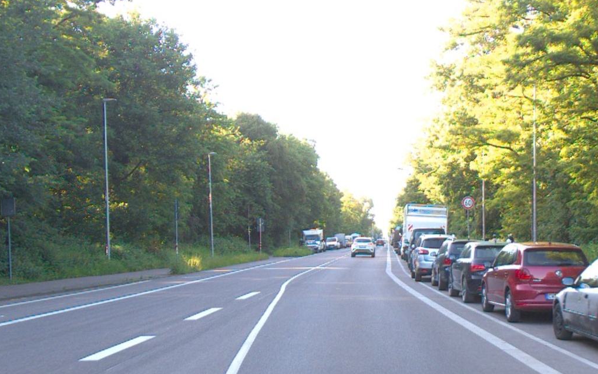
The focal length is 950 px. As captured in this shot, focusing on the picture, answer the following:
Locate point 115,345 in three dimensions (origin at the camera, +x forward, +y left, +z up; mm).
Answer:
(13653, 2617, -2164)

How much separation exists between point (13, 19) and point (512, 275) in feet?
74.6

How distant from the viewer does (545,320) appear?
56.9ft

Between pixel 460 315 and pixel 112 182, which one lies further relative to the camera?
pixel 112 182

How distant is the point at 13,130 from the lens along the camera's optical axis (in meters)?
34.3

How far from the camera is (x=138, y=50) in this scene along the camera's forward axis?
2284 inches

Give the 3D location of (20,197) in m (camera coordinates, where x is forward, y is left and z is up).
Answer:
(37.92, 10.90, -0.42)

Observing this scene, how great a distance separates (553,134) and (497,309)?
27059 millimetres

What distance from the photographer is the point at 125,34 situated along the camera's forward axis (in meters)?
59.2

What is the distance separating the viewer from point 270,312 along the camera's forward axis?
19231mm

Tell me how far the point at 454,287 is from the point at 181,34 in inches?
1558

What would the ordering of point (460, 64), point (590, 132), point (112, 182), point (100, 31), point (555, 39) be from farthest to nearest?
1. point (460, 64)
2. point (112, 182)
3. point (100, 31)
4. point (590, 132)
5. point (555, 39)

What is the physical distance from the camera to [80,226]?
2035 inches

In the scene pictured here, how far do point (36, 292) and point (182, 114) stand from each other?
3054cm

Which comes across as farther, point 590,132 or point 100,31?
point 100,31

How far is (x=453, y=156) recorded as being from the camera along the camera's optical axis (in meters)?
62.0

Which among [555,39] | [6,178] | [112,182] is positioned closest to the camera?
[6,178]

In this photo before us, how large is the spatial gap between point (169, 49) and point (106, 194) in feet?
32.3

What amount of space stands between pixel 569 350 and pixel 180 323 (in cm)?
723

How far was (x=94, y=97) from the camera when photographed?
5872 centimetres

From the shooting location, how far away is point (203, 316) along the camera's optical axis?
18.5 metres

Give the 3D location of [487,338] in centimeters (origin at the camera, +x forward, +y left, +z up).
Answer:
(1429, -288, -221)

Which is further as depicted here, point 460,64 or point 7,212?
point 460,64
